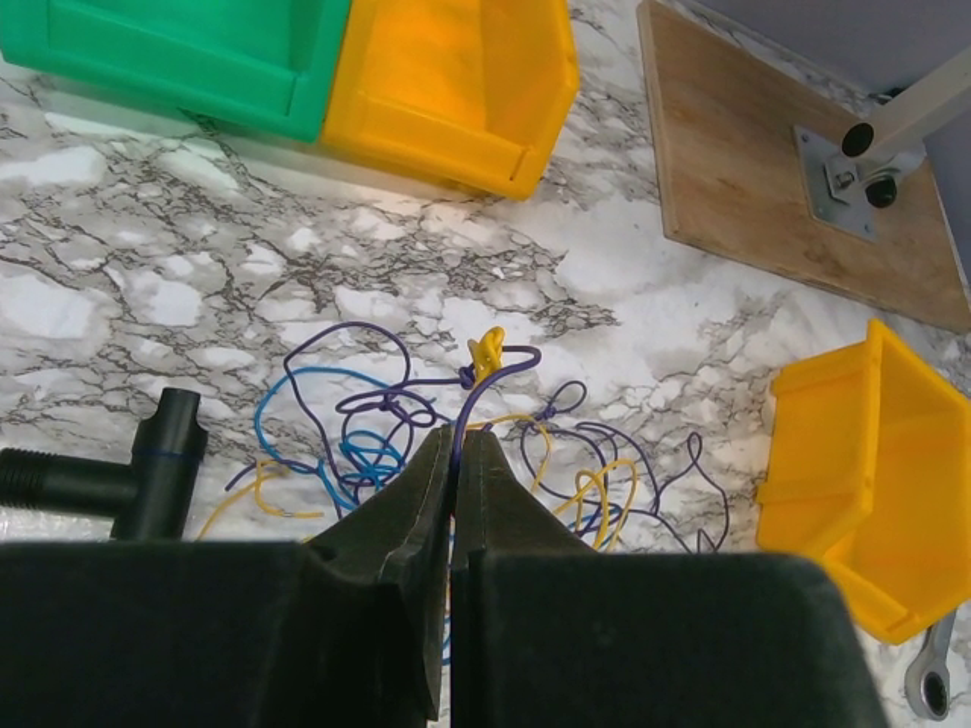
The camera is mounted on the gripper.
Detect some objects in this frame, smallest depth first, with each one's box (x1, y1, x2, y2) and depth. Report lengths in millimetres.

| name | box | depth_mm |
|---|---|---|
| black plastic pipe fitting | [0, 388, 208, 540] | 214 |
| green plastic bin | [0, 0, 352, 141] | 258 |
| blue string | [253, 366, 405, 511] | 282 |
| yellow string | [554, 460, 637, 551] | 340 |
| yellow plastic bin | [757, 322, 971, 643] | 343 |
| yellow plastic bin | [323, 0, 580, 199] | 375 |
| metal wrench | [904, 611, 956, 720] | 433 |
| wooden board | [639, 0, 971, 332] | 492 |

